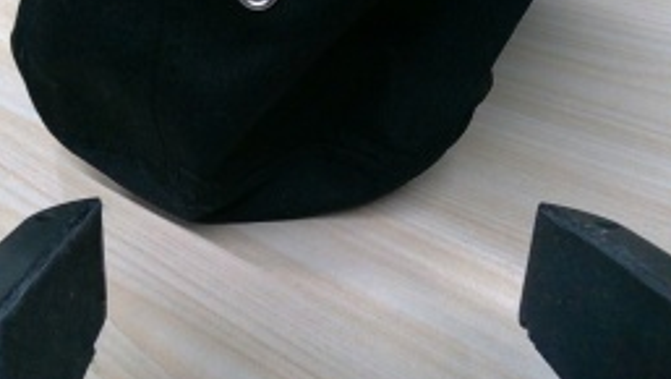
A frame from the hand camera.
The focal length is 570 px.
Please tell me the depth of the surface at (392, 362) as seen from the camera.

About 0.14m.

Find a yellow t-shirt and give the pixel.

The camera can't see the yellow t-shirt from here.

Point to the hat.

(293, 45)

